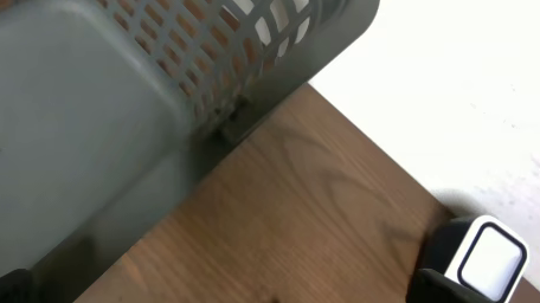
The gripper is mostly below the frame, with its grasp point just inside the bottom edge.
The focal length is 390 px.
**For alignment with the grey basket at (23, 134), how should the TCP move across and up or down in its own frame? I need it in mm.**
It's 184 mm left and 67 mm down in the gripper's frame.

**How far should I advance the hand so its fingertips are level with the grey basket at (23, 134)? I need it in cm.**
26.0 cm from the fingertips.

